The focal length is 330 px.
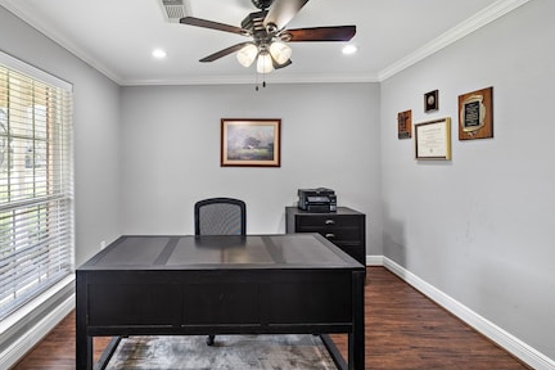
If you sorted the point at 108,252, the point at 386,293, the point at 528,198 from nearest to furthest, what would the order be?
the point at 108,252
the point at 528,198
the point at 386,293

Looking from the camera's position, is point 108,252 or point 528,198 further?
point 528,198

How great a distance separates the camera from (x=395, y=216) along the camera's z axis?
4225 millimetres

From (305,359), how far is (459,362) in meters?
1.03

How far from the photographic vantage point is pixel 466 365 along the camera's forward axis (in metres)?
2.49

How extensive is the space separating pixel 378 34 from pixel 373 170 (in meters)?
1.95

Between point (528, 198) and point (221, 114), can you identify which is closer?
point (528, 198)

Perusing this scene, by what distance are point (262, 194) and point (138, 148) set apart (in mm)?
1776

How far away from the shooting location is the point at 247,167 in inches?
169

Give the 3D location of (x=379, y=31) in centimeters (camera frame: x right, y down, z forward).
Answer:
(86, -134, 288)

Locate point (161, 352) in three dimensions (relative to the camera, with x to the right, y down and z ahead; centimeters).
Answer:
(-85, 119, 234)

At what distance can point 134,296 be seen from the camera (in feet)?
5.78

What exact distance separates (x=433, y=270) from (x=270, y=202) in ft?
6.26

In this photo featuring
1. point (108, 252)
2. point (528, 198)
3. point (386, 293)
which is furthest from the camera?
point (386, 293)

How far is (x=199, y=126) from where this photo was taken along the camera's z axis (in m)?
4.19

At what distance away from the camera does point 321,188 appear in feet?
14.0

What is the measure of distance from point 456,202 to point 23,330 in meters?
3.58

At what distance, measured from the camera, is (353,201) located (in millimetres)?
4483

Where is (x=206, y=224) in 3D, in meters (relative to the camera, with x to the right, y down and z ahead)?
(-0.63, 0.32, 2.76)

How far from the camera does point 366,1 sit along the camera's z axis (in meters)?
2.29

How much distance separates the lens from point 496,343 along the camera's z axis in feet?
9.10

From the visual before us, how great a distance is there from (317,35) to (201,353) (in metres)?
2.31
